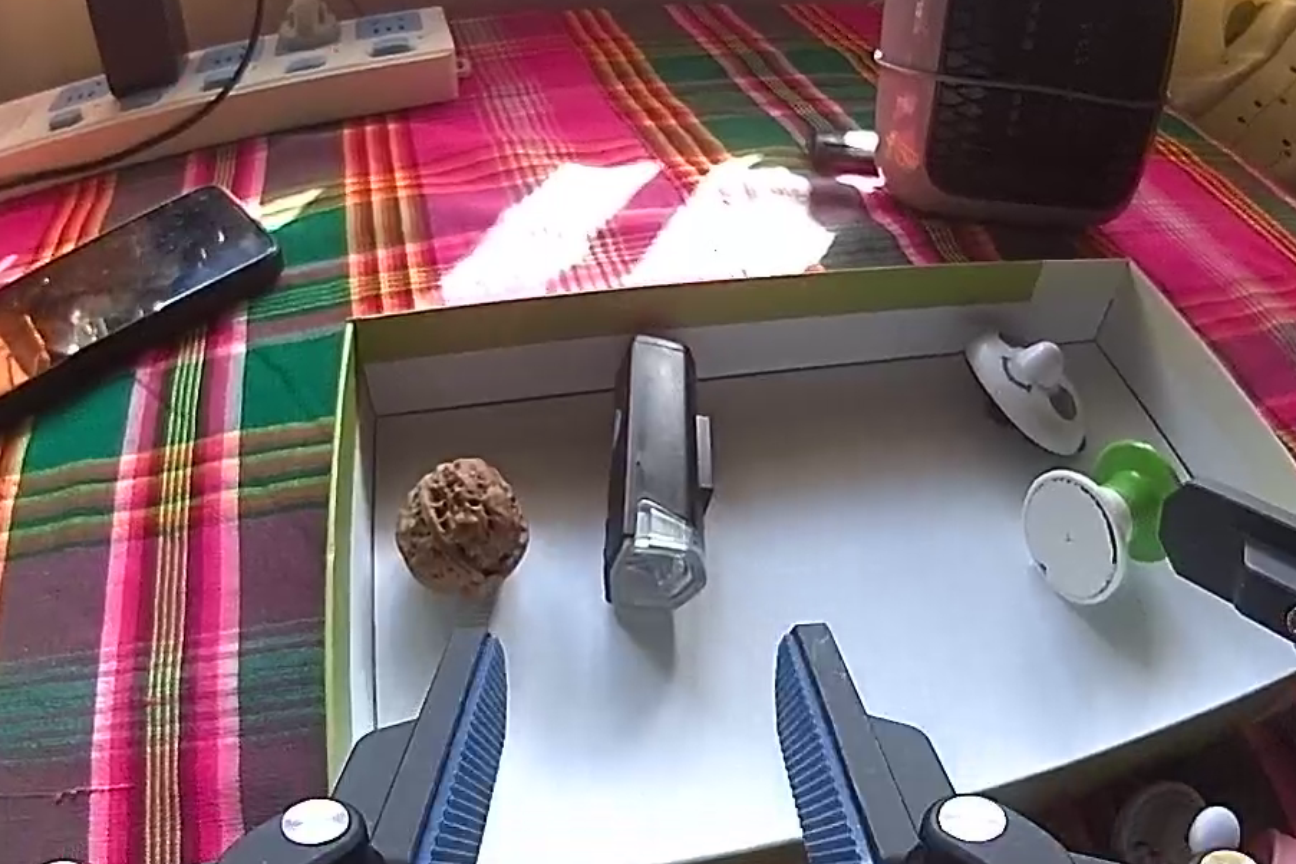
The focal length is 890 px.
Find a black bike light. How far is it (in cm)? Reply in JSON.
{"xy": [656, 485], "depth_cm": 18.9}
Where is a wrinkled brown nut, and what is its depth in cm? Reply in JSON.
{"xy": [462, 528], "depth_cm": 18.0}
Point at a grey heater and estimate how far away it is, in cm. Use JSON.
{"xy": [1026, 76], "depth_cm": 27.2}
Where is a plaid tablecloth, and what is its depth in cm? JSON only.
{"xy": [94, 543], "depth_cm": 20.3}
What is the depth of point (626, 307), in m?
0.23
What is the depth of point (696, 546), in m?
0.18
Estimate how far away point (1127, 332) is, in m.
0.25
